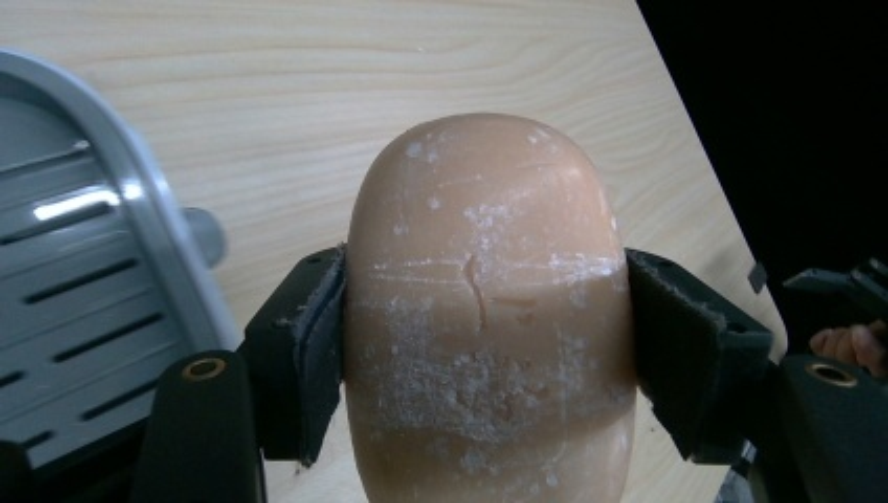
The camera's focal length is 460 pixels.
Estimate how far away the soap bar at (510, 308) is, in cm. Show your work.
Actual span ≈ 5.1 cm
Endpoints: (346, 308), (629, 308)
Span in the image = 629 - 346 = 283 px
Distance = focal length × actual span / span in the image = 460 × 5.1 / 283 = 8.3 cm
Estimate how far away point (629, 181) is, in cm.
39.2
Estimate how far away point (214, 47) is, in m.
0.20
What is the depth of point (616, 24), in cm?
46.5
